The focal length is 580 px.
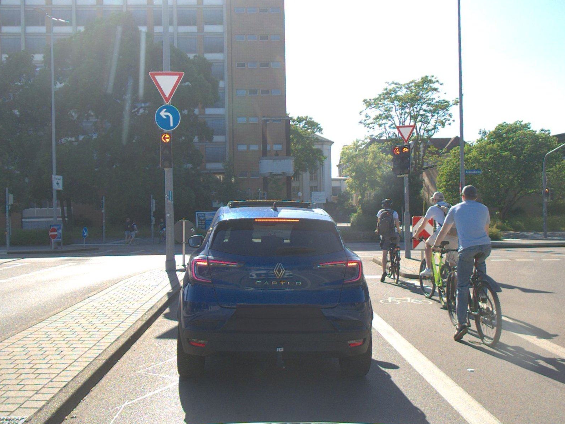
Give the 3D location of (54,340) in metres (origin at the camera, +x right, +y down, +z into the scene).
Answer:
(-2.49, 1.33, 6.24)

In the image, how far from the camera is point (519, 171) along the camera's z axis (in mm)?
41537

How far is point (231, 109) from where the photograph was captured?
79.3 meters

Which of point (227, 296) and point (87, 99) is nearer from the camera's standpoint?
point (227, 296)

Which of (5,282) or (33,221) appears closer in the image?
(5,282)

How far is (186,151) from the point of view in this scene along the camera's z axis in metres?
54.5

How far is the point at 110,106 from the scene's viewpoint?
1997 inches

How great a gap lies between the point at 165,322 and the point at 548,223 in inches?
1715

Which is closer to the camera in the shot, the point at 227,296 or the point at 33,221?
the point at 227,296

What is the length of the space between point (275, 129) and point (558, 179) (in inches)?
1741

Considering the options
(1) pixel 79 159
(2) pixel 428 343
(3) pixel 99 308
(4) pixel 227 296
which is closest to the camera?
(4) pixel 227 296

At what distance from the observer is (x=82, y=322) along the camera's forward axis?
7306mm

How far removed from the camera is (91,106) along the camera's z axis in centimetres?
4880

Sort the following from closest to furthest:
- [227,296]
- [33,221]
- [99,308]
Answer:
[227,296] → [99,308] → [33,221]

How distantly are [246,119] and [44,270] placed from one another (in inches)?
2527

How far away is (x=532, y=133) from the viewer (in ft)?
142

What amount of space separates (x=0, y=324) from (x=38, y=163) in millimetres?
45311

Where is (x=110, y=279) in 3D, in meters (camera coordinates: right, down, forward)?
(-3.94, 1.49, 13.17)

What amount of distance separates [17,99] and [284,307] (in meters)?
51.0

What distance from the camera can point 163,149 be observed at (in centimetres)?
6152

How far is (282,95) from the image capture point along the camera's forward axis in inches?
3142

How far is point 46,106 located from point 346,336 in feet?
163

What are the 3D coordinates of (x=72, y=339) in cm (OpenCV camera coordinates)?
(-232, 134, 632)
